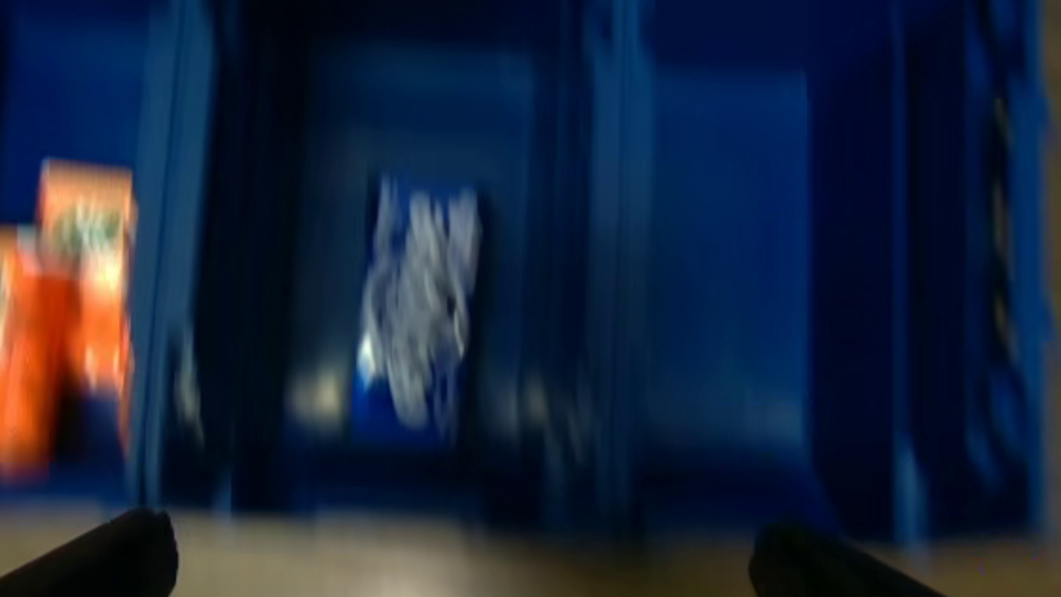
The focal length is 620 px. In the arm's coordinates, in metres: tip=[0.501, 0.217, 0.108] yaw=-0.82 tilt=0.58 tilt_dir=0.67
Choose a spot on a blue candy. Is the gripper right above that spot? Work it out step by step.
Blue candy: at (419, 304)
Spot straight below the gripper: (458, 449)
Offset right in the picture ≈ -0.013 m
Offset up in the picture ≈ 0.043 m
Picture right, in the arm's axes = (cos(yaw), sin(yaw)) = (cos(-0.82), sin(-0.82)) = (0.682, -0.731)
Picture up, in the arm's axes = (-sin(yaw), cos(yaw)) = (0.731, 0.682)
Move = offset right × picture right + offset up × picture up = -0.013 × (0.682, -0.731) + 0.043 × (0.731, 0.682) = (0.023, 0.039) m
Goal = tip + move = (0.501, 0.217) + (0.023, 0.039) = (0.524, 0.256) m
Distance to move = √(0.023² + 0.039²) = 0.045 m
Lined up (within 0.02 m)? 0.045 ≥ 0.02, so no
